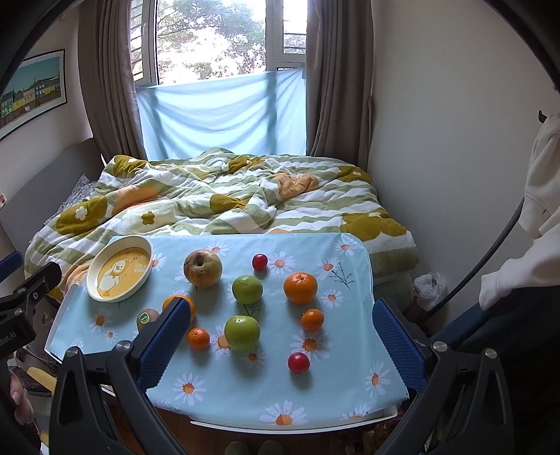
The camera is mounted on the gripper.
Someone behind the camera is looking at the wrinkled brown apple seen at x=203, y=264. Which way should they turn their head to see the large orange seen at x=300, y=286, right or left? Right.
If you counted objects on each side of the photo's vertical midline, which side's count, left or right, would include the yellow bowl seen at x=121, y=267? Left.
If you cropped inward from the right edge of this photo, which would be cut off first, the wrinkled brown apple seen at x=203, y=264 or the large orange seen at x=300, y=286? The large orange.
